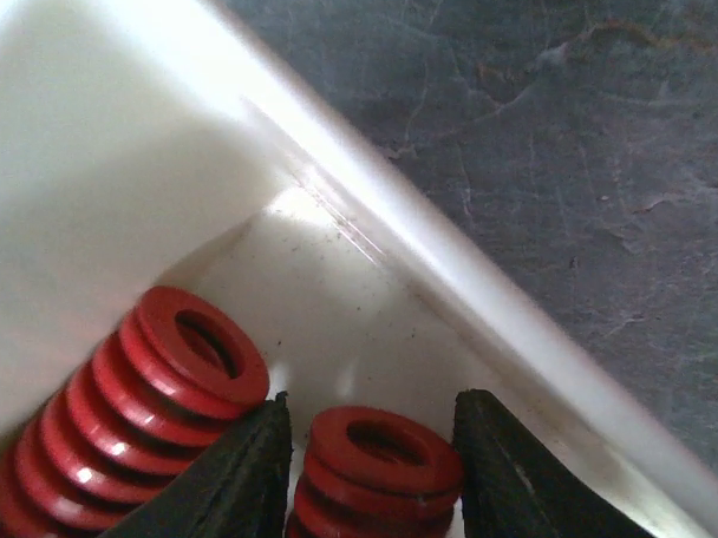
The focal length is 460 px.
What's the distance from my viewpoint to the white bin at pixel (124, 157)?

10.7 centimeters

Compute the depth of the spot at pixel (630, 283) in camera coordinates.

10.3 centimeters

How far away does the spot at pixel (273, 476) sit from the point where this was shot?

8.3 centimeters

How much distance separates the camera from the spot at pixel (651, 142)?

10.1 centimeters

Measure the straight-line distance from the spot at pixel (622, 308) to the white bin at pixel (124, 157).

11.8 centimeters

